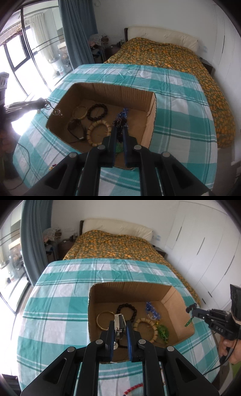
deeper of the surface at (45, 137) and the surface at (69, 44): The surface at (69, 44)
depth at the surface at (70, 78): 22.0in
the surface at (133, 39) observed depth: 63.2in
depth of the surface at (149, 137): 6.7in
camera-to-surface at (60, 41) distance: 71.1in
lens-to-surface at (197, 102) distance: 11.6in
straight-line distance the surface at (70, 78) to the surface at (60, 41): 96.9in
